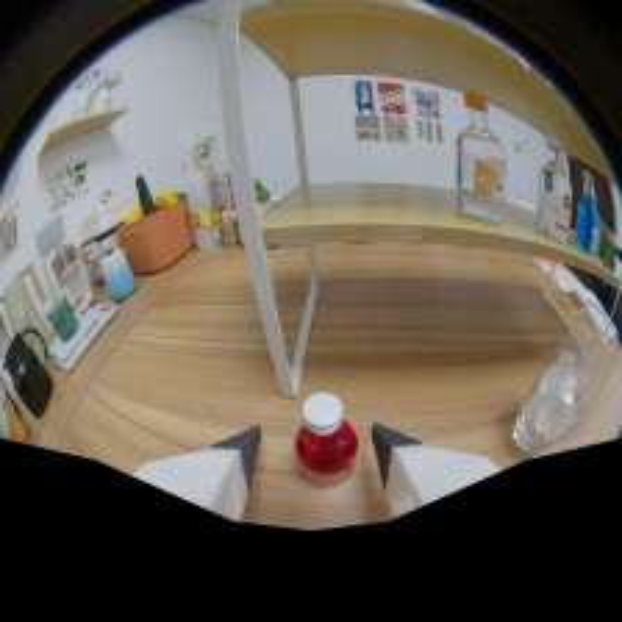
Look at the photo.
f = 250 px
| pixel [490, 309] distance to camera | 292 mm |
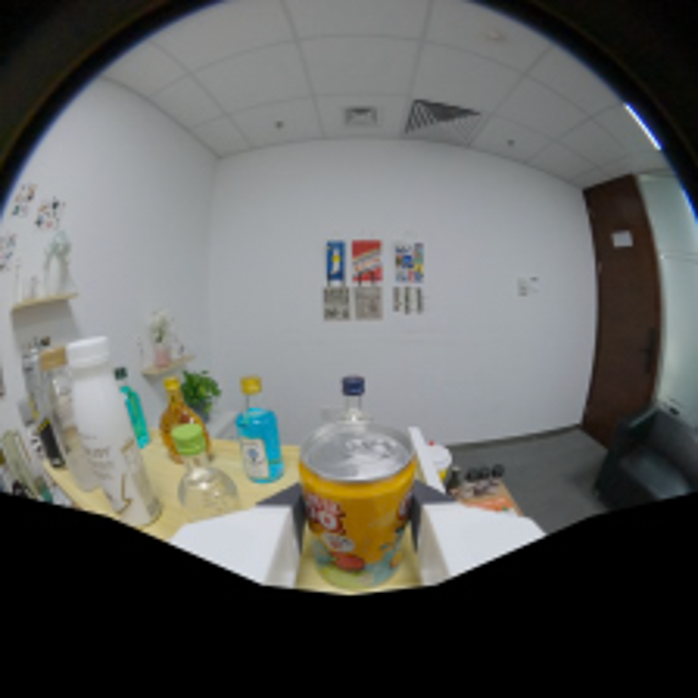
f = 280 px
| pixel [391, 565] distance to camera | 116 mm |
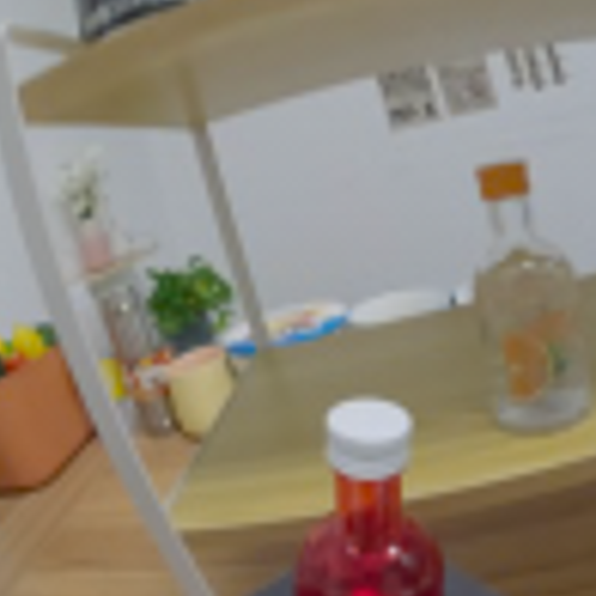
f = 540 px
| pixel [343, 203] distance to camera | 1939 mm |
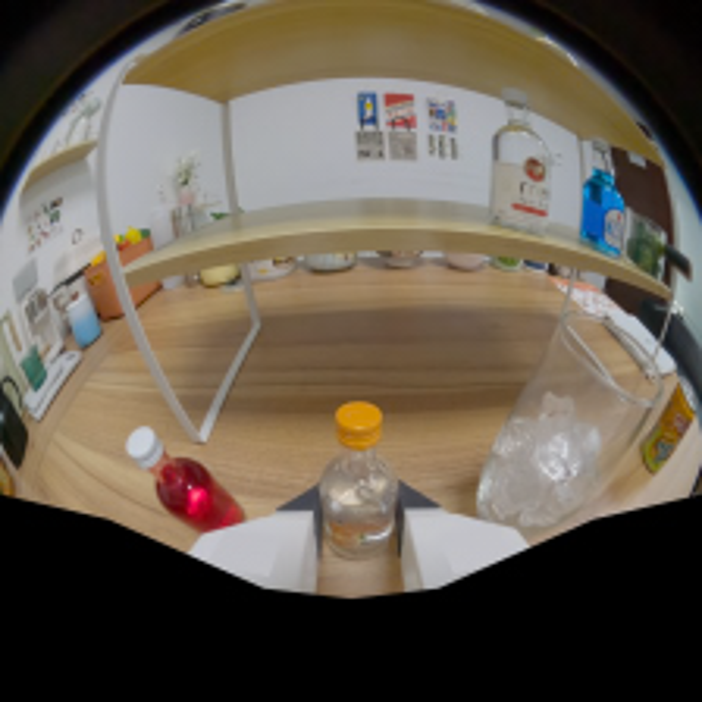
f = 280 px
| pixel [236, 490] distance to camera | 172 mm |
